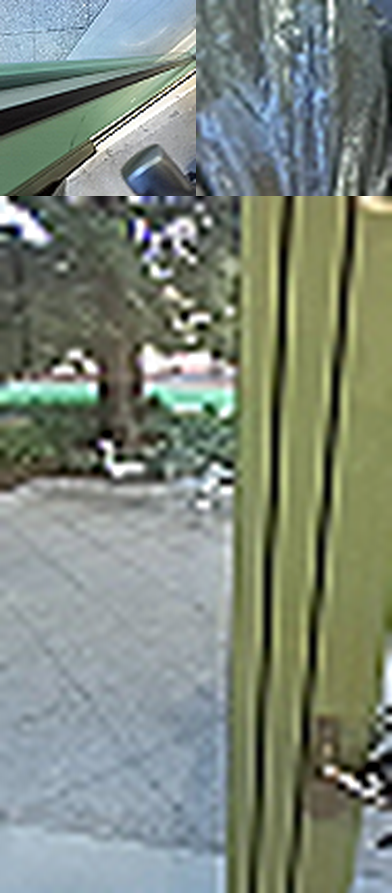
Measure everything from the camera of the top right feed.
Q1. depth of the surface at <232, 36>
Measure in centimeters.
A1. 13.8 centimeters

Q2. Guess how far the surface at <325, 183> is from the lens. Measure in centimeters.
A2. 13.0 centimeters

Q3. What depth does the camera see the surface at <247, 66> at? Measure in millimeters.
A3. 136 millimeters

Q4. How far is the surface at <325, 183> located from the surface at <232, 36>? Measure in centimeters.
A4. 5.2 centimeters

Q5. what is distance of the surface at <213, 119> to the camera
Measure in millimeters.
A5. 129 millimeters

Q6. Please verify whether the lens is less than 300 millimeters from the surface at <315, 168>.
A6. yes

